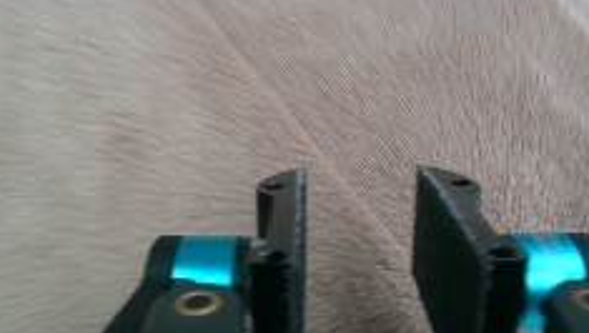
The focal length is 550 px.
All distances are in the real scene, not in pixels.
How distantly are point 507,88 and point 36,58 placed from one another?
0.17 m

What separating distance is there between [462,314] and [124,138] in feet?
0.43

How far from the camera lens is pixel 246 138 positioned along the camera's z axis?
17.3cm

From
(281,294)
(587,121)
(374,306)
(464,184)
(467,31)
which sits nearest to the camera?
(281,294)

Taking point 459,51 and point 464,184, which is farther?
point 459,51

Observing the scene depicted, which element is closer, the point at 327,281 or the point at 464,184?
the point at 464,184

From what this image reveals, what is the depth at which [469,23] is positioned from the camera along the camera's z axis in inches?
7.34

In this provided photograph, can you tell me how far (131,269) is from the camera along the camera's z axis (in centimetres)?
15.4

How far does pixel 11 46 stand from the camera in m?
0.21

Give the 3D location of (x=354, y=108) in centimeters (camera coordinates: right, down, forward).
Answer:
(1.9, -1.8, 17.4)

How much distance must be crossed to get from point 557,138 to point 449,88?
0.117 feet

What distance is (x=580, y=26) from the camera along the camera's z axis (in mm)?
180

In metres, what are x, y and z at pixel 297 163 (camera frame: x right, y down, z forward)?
(0.001, -0.001, 0.166)

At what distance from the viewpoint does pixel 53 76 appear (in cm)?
19.8

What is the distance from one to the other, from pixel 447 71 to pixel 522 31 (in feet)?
0.10

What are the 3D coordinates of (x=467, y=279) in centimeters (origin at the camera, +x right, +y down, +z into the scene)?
(2.6, 1.7, 8.0)

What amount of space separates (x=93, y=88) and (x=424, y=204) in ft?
0.43

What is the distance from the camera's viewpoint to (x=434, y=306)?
94 mm

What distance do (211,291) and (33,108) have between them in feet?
0.48

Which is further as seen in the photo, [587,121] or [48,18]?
[48,18]

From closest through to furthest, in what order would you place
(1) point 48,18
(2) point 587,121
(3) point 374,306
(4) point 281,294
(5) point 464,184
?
(4) point 281,294, (5) point 464,184, (3) point 374,306, (2) point 587,121, (1) point 48,18

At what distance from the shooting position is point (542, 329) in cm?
7.1

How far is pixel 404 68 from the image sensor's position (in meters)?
0.18
